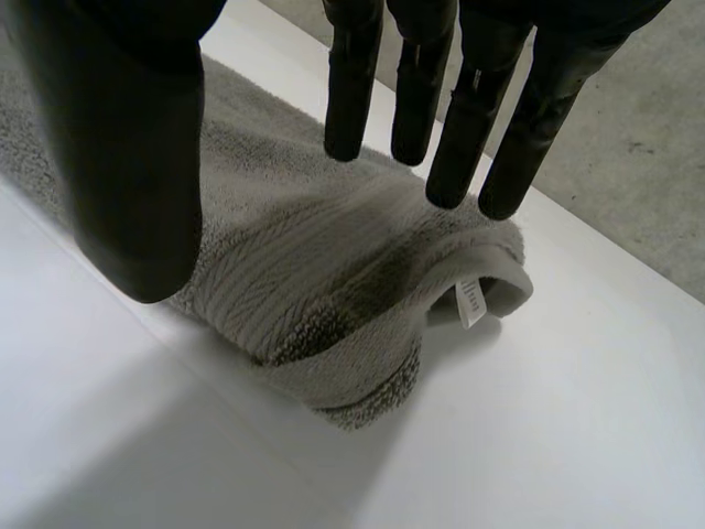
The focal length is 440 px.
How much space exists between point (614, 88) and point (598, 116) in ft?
0.110

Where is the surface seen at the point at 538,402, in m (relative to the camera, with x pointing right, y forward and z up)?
(0.100, 0.228, -0.075)

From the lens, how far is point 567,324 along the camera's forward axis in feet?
1.026

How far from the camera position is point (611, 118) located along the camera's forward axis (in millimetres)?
524

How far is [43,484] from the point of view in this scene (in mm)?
115

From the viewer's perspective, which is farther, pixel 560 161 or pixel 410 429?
pixel 560 161

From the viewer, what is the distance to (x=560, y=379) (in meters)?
0.252

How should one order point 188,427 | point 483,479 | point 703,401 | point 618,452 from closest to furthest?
point 188,427 < point 483,479 < point 618,452 < point 703,401

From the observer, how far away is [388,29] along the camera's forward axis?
611 millimetres

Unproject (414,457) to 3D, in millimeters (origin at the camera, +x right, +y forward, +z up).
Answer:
(26, 170, -77)

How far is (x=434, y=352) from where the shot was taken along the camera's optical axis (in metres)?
0.224

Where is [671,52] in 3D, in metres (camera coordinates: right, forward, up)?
(0.358, 0.477, 0.231)

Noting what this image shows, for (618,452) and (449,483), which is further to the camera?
(618,452)

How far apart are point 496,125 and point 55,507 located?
0.603 metres

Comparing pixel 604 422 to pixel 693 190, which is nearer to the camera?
pixel 604 422

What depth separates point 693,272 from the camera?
0.540 meters

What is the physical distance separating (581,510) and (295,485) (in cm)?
13.2

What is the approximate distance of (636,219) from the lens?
1.802 feet

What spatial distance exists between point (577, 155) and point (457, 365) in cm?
45.0

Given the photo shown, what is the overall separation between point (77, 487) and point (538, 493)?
17.3cm

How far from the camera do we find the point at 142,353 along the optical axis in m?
0.153

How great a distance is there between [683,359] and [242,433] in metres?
0.389

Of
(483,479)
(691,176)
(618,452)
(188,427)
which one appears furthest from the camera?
(691,176)
